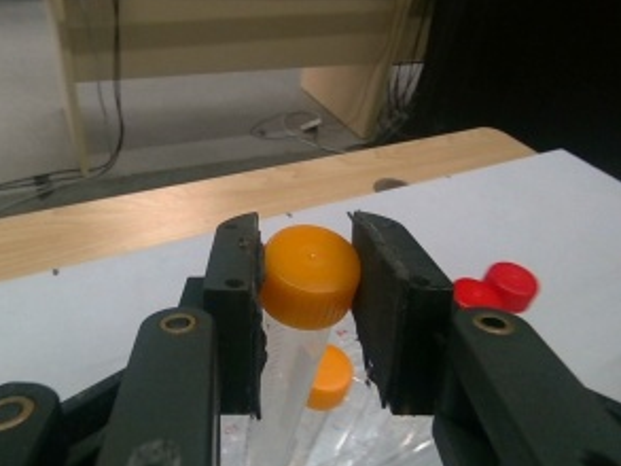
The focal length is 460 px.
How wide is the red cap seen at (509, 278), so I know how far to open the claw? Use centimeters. 2.0 centimeters.
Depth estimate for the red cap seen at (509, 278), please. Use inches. 7.5 inches.
